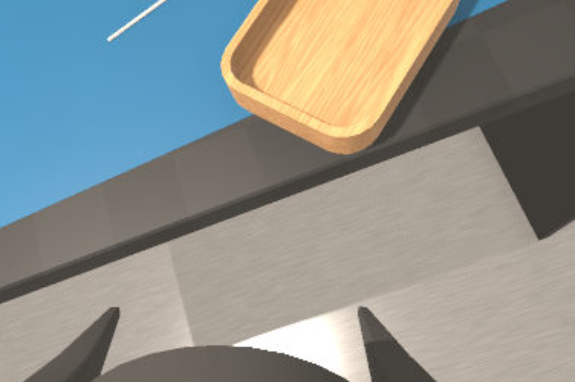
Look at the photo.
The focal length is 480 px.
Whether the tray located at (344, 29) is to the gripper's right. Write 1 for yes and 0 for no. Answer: 1
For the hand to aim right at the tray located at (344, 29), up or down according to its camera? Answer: up
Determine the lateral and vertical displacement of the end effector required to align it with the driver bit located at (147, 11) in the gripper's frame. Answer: 88mm to the left, 63mm up
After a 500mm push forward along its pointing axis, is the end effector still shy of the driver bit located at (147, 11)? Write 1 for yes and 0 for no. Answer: 0
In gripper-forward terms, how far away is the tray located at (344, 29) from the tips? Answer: roughly 243mm
